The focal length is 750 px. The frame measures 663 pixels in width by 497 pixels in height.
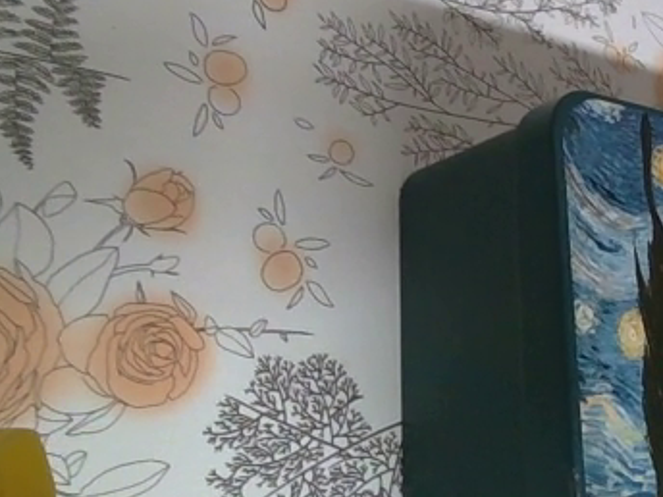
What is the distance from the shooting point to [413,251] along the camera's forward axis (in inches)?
9.00

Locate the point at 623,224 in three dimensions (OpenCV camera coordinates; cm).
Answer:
(7.2, -0.6, 17.8)

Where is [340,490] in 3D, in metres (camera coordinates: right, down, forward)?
(0.003, 0.067, 0.215)

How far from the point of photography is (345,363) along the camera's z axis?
222 mm

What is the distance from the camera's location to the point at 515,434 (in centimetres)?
17.7

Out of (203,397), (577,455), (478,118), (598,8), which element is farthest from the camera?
(598,8)

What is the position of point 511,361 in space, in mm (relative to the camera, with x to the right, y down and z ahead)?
(44, 27, 180)

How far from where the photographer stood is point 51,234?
192 mm

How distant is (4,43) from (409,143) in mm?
121

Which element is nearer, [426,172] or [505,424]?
[505,424]

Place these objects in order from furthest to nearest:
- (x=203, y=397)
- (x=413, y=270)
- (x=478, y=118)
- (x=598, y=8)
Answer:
(x=598, y=8), (x=478, y=118), (x=413, y=270), (x=203, y=397)

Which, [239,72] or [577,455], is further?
[239,72]

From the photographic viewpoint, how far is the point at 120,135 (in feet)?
0.665

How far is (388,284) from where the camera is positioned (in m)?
0.233

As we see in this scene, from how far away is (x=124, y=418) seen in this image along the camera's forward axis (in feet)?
0.634

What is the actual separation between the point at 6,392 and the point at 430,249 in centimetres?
11.4

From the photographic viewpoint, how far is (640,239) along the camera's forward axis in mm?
180

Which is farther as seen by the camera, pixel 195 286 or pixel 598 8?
pixel 598 8

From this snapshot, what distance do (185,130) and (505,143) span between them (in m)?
0.088

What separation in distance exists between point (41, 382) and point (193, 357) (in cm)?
3.6

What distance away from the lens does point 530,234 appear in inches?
6.96

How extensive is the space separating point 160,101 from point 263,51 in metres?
0.036
